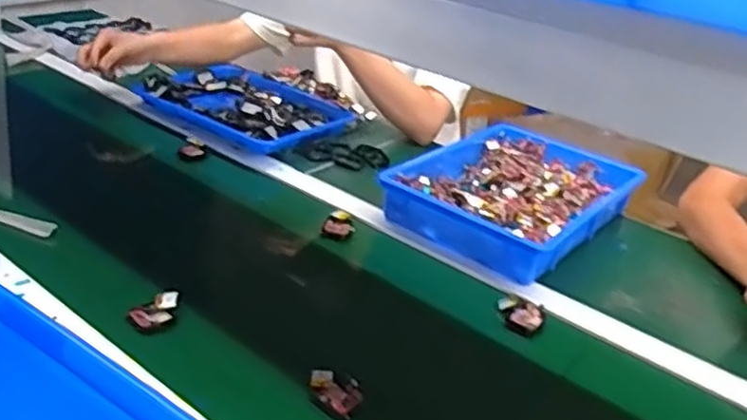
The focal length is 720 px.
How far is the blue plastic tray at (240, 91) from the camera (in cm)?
121.5
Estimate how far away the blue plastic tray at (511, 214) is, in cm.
104.7
